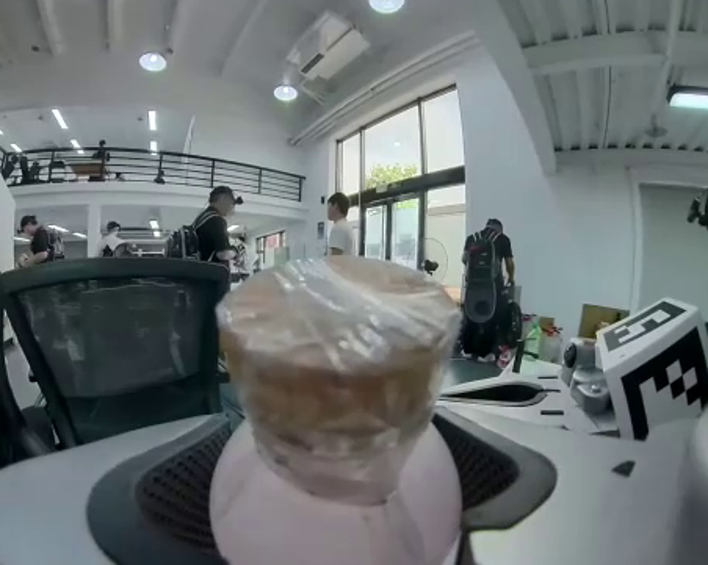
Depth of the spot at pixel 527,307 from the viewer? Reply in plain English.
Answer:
2.86 metres, roughly.
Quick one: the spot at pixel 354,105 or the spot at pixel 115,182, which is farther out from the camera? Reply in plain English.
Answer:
Probably the spot at pixel 354,105.
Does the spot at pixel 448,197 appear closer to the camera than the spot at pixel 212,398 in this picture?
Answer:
No
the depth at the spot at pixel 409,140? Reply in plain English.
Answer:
4.33 metres.
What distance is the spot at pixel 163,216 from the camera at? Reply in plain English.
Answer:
The spot at pixel 163,216 sits about 3.71 metres away.
